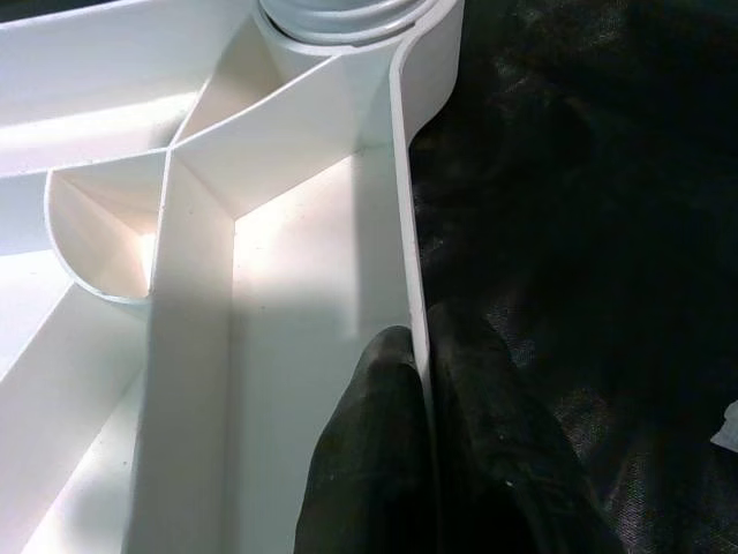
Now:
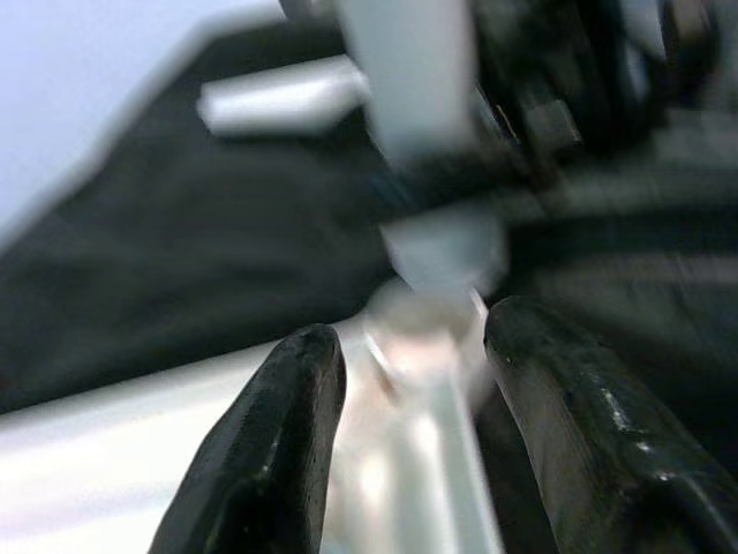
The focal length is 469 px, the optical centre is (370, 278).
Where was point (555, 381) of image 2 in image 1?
on the gripper
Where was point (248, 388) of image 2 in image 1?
on the gripper
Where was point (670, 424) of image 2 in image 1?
on the gripper
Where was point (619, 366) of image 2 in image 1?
on the gripper
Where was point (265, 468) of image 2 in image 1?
on the gripper
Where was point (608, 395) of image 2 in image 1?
on the gripper
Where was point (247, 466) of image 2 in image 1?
on the gripper
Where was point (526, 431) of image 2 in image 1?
on the gripper
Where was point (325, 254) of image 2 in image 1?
out of view
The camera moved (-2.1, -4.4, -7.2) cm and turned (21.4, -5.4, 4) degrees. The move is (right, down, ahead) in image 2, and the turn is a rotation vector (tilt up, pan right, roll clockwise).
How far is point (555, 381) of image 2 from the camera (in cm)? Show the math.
Match in image 1: it moves with the camera, so can't triangulate
Depth by eye ~ 6.8 cm
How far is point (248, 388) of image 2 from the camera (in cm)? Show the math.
Match in image 1: it moves with the camera, so can't triangulate
Depth by eye ~ 7.4 cm
